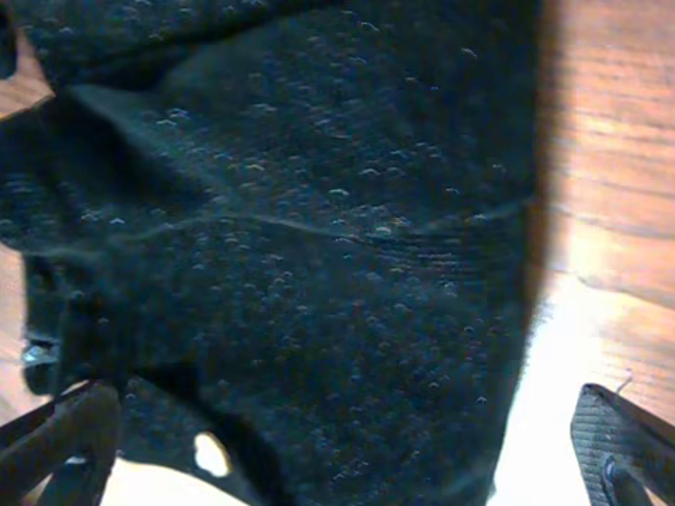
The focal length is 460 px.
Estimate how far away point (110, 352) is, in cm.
23.5
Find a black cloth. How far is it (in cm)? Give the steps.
Pixel: (256, 191)
Edge pixels: (23, 252), (523, 252)
Apparent size = 523 - 23 = 500 px
Physical size ≈ 21.6 cm
Distance = focal length × physical size / apparent size = 460 × 21.6 / 500 = 19.9 cm
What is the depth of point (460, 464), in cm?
20.1
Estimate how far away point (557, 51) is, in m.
0.177
